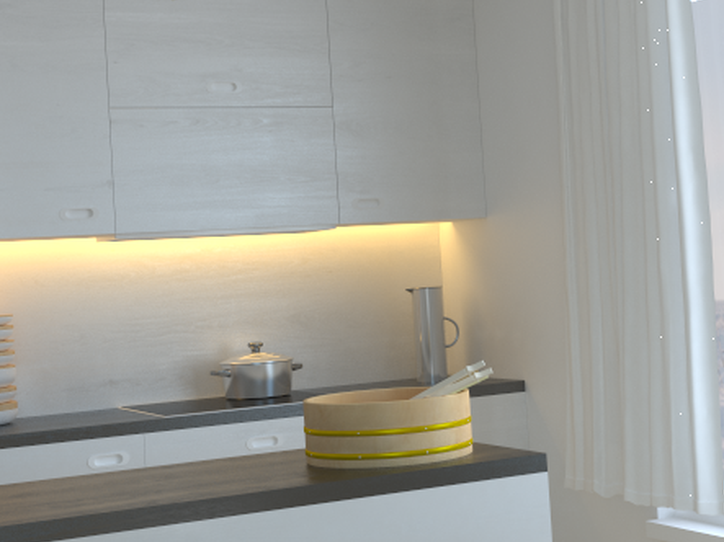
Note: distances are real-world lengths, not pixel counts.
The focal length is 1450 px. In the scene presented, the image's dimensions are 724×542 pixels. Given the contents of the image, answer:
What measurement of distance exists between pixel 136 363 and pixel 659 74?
2.15m

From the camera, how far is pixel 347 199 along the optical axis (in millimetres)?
5149

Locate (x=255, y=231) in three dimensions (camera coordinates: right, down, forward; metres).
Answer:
(-0.37, -0.14, 5.03)

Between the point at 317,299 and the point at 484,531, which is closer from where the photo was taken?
the point at 484,531

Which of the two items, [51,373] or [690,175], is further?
[51,373]

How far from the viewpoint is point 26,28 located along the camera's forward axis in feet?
15.4

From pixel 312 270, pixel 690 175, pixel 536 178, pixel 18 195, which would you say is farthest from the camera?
pixel 312 270

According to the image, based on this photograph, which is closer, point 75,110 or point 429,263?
point 75,110

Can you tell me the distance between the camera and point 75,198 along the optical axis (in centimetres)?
475

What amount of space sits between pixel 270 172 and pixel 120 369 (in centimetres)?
89

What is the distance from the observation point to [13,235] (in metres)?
4.67

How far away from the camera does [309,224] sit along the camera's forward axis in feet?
16.7

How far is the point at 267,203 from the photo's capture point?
5.02m

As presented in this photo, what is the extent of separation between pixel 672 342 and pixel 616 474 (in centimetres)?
54

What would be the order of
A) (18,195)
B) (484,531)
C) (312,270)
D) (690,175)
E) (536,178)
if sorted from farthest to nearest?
1. (312,270)
2. (536,178)
3. (18,195)
4. (690,175)
5. (484,531)

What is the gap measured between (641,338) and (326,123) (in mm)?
1440

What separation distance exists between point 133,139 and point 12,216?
0.47 meters

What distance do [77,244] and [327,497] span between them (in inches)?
97.2

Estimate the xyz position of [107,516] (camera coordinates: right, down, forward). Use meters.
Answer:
(-0.47, 0.45, 2.74)

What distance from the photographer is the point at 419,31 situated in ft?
17.4

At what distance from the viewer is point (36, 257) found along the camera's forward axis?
200 inches

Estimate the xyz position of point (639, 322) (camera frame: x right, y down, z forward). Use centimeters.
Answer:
(84, 16, 436)

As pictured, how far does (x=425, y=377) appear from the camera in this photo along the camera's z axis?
5.44m
